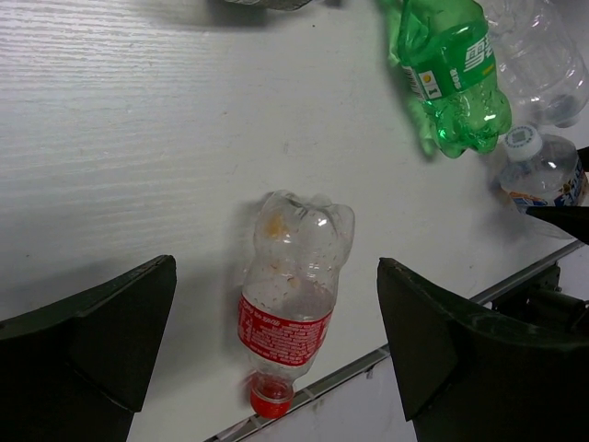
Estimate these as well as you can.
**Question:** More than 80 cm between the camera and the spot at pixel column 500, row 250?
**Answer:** no

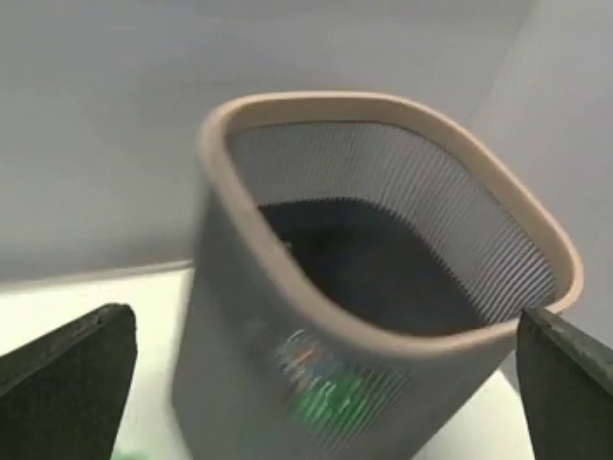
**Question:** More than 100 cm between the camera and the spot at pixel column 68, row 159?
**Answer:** no

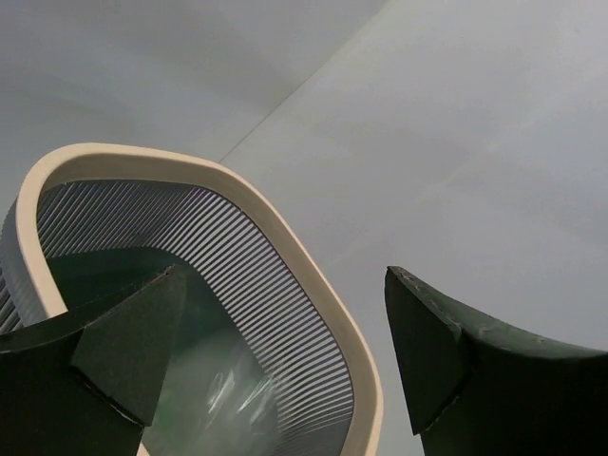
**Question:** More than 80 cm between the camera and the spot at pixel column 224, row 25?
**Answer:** no

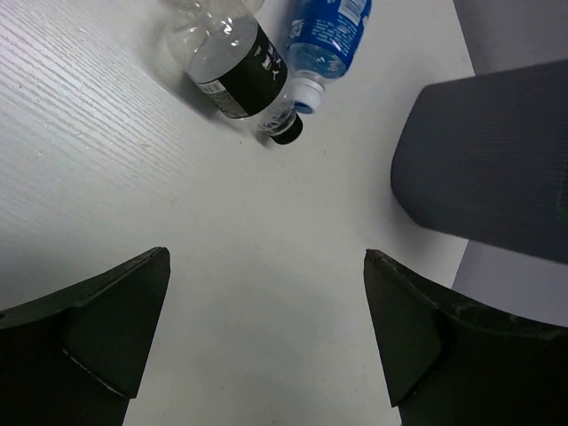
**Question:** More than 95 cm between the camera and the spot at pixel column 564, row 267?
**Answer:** no

